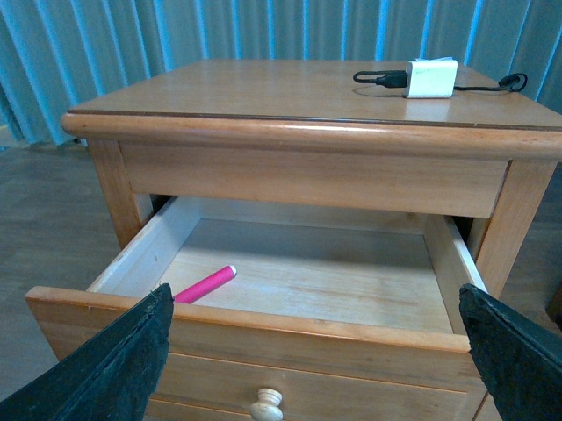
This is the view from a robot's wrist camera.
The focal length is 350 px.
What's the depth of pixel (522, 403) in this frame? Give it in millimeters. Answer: 77 millimetres.
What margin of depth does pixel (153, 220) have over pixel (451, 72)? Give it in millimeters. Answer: 57 millimetres.
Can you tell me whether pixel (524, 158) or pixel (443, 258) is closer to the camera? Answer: Pixel (524, 158).
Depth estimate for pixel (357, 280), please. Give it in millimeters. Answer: 420 millimetres.
